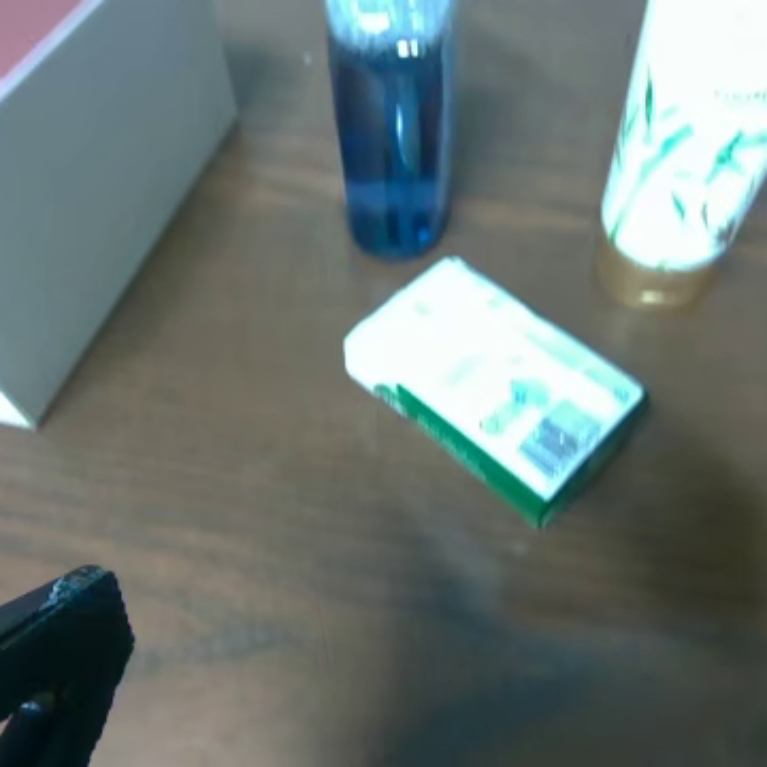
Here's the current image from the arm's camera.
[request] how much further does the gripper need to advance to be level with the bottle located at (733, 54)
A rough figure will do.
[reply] 14 cm
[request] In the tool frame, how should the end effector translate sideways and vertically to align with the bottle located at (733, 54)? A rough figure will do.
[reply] 8 cm right; 7 cm up
